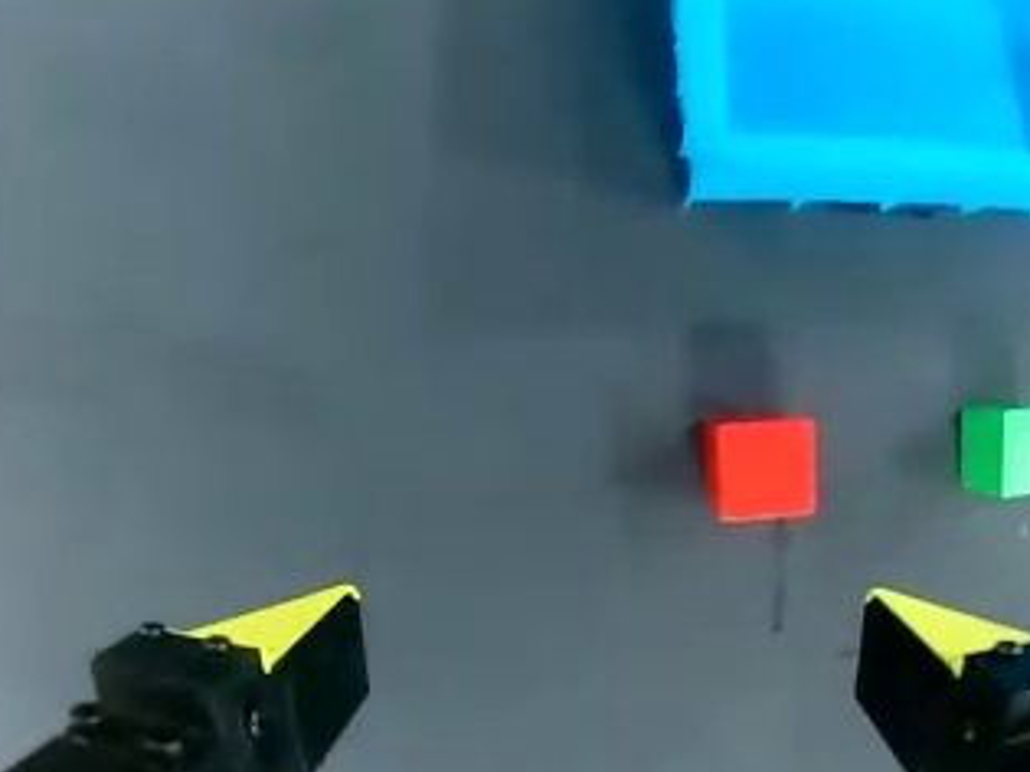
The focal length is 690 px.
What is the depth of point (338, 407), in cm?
22.4
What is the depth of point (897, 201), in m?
0.218
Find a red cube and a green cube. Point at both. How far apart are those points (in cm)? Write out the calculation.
Red cube: pixel (760, 469), depth ≈ 19.8 cm
Green cube: pixel (1012, 449), depth ≈ 19.9 cm
Offset in the image plane ≈ 8.9 cm
Depth offset = 19.9 - 19.8 = 0.1 cm
Total distance = sqrt(offset in the image plane^2 + depth offset^2) = sqrt(8.9^2 + 0.1^2) = 8.9 cm
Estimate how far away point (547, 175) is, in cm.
23.1
